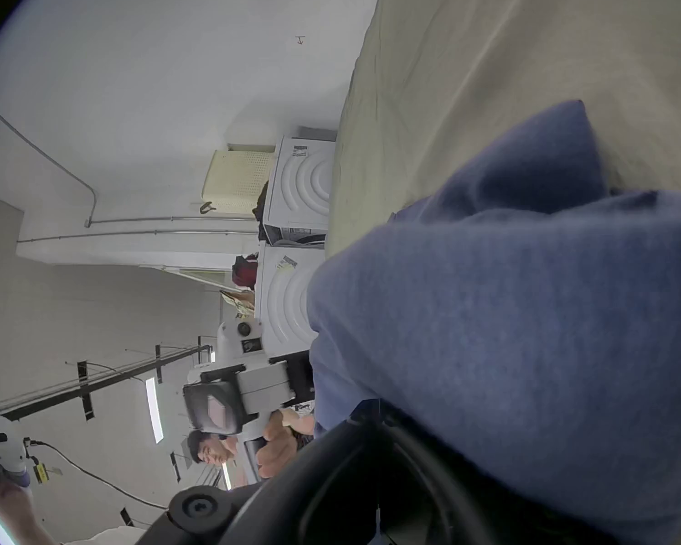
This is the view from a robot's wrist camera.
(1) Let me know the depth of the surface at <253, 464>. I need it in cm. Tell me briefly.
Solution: The surface at <253, 464> has a depth from the camera of 24.1 cm.
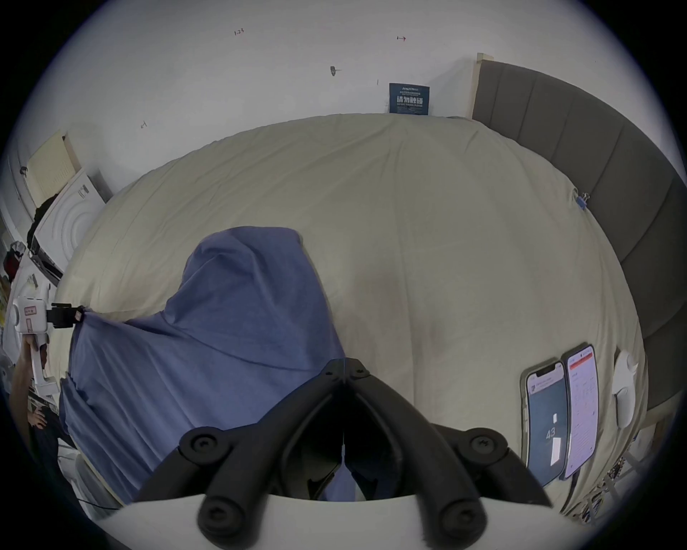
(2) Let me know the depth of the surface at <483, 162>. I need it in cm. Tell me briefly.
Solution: The surface at <483, 162> has a depth from the camera of 29.0 cm.
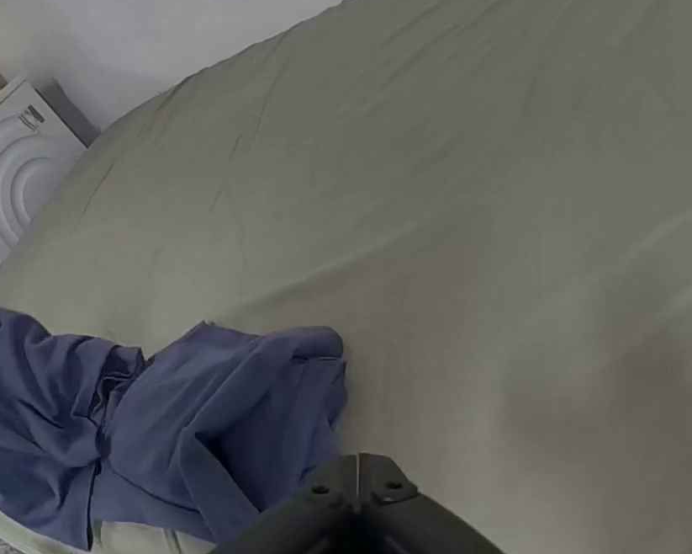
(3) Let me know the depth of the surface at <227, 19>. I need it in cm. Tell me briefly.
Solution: The surface at <227, 19> has a depth from the camera of 119.5 cm.
